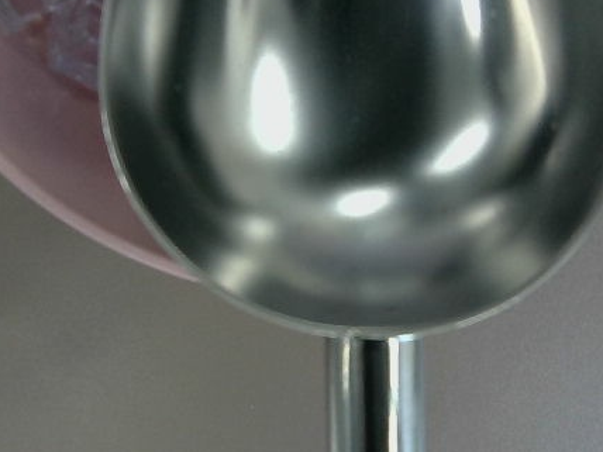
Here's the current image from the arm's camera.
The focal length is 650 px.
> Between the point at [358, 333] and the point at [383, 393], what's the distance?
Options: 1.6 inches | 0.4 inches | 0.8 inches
0.4 inches
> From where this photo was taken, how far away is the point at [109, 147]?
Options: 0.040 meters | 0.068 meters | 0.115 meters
0.115 meters
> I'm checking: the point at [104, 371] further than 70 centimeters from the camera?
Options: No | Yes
No
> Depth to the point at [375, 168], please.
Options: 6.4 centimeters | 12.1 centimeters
12.1 centimeters
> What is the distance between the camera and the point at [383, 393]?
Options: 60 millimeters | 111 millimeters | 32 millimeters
111 millimeters
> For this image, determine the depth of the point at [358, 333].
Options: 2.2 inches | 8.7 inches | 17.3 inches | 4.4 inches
4.4 inches
